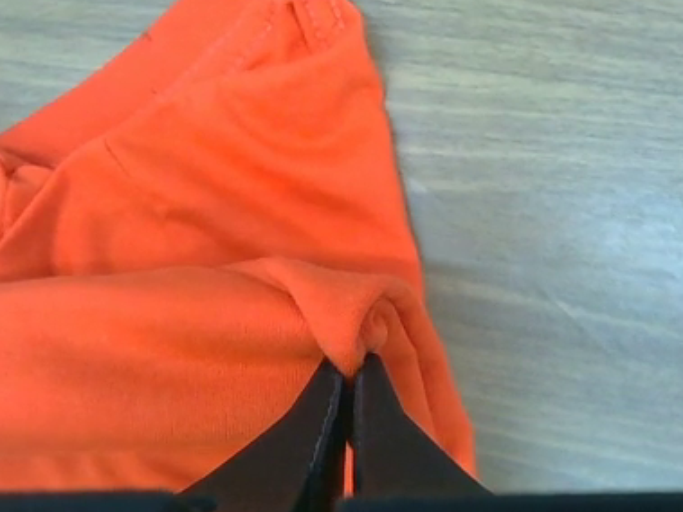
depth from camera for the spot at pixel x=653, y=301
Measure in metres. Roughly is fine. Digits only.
0.20

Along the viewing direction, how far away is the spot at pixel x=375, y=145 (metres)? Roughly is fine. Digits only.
0.20

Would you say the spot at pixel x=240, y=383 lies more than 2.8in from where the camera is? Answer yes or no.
Yes

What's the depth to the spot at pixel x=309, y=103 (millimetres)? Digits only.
200

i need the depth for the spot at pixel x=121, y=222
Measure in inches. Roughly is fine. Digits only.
8

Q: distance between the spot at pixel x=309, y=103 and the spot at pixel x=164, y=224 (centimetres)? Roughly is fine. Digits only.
5

